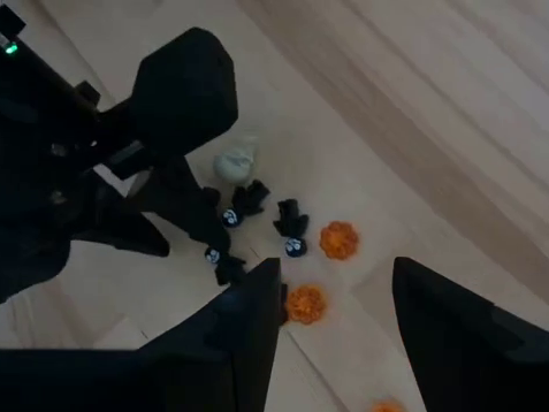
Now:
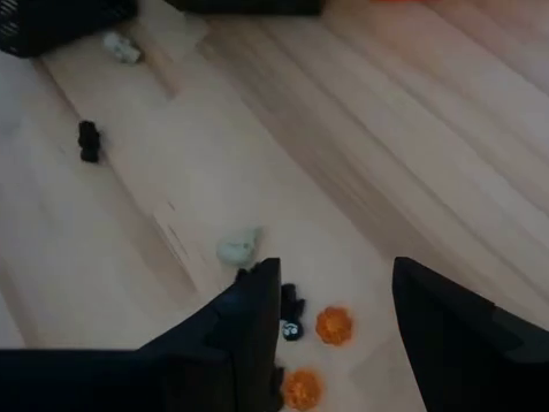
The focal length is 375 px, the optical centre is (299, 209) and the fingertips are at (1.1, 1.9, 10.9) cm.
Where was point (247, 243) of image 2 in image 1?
[246, 158]
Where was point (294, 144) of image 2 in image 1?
[293, 47]
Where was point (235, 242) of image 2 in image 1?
[233, 155]
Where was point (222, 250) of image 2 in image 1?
[220, 163]
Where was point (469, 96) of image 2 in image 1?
out of view
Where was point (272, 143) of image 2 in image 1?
[269, 47]
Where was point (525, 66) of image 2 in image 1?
out of view
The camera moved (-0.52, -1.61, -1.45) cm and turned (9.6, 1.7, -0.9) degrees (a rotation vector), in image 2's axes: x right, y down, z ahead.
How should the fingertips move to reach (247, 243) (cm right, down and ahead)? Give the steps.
Match in image 1: (246, 158)
Lens distortion: small
Without the rotation = (246, 158) rotated by (-9.6, -1.7, 0.9) degrees = (235, 220)
Parallax in y = 220 - 243 = -23 px
Pixels from centre = 220 - 209 = 11 px
Depth = (focal length * move down - pixels from centre * move ahead) / parallax = (375 * (-1.61) - 11 * (-1.45)) / (-23) = (-603.75 - (-15.95)) / (-23) = -587.8 / (-23) = 25.6 cm
Right of the camera = (x - centre x) * depth / focal length = (247 - 299) * 25.6 / 375 = -3.5 cm
Down from the camera = (y - centre y) * depth / focal length = (243 - 209) * 25.6 / 375 = 2.3 cm
From the fingertips = (right, down, depth) - fingertips = (-3.5, 2.3, 25.6) - (1.1, 1.9, 10.9) = (-4.6, 0.4, 14.7) cm
Between the fingers? no
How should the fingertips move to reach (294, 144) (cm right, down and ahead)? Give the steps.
Match in image 1: (293, 47)
Lens distortion: small
Without the rotation = (293, 47) rotated by (-9.6, -1.7, 0.9) degrees = (284, 117)
Parallax in y = 117 - 144 = -27 px
Pixels from centre = 117 - 209 = -92 px
Depth = (focal length * move down - pixels from centre * move ahead) / parallax = (375 * (-1.61) - (-92) * (-1.45)) / (-27) = (-603.75 - 133.4) / (-27) = -737.15 / (-27) = 27.3 cm
Right of the camera = (x - centre x) * depth / focal length = (294 - 299) * 27.3 / 375 = -0.4 cm
Down from the camera = (y - centre y) * depth / focal length = (144 - 209) * 27.3 / 375 = -4.7 cm
From the fingertips = (right, down, depth) - fingertips = (-0.4, -4.7, 27.3) - (1.1, 1.9, 10.9) = (-1.5, -6.6, 16.4) cm
Between the fingers? no
